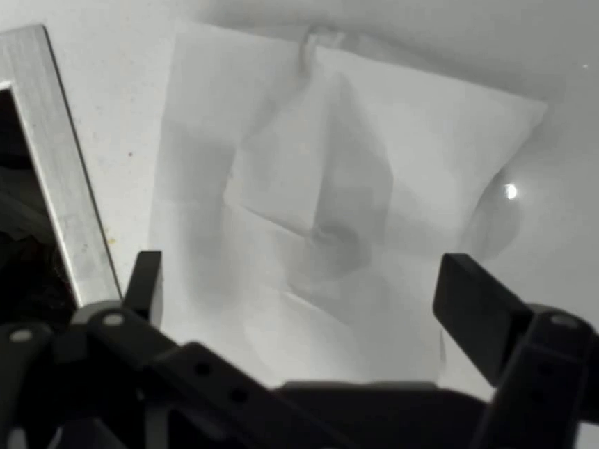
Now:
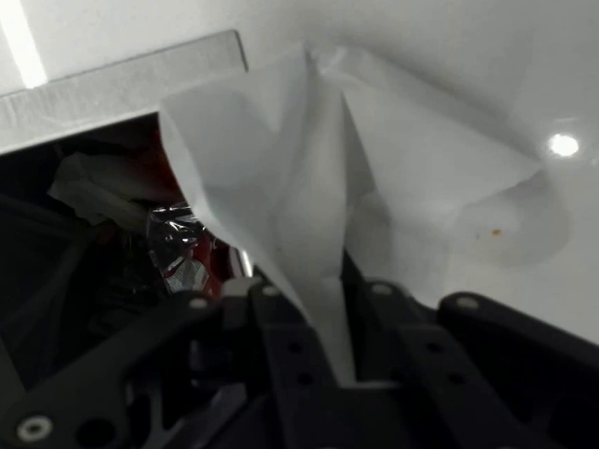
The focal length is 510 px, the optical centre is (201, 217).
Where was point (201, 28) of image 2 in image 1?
[13, 23]
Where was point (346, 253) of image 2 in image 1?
moved
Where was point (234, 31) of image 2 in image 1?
[42, 27]
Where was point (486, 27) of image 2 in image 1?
[260, 35]
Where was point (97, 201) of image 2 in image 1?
[15, 214]
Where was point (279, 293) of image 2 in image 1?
on the gripper
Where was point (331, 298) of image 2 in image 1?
moved
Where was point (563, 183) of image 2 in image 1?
[338, 177]
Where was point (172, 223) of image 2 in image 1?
hidden
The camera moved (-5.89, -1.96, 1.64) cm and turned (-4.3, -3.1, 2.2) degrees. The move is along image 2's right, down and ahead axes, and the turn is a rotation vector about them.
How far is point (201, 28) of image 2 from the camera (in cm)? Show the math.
In image 1: (13, 23)
Lens distortion: small
With the camera's turn undone = (13, 23) rotated by (4.3, 3.1, -2.2) degrees = (30, -11)
Parallax in x = 30 − 201 = -171 px
Pixels from centre = 30 − 201 = -171 px
Depth = (focal length × move right − pixels from centre × move ahead) ÷ parallax = (510 × (-5.89) − (-171) × 1.64) ÷ (-171) = (-3003.9 − (-280.44)) ÷ (-171) = -2723.46 ÷ (-171) = 15.9 cm
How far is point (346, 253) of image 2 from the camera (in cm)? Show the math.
In image 1: it moved, so can't triangulate
Depth by eye ≈ 15.3 cm
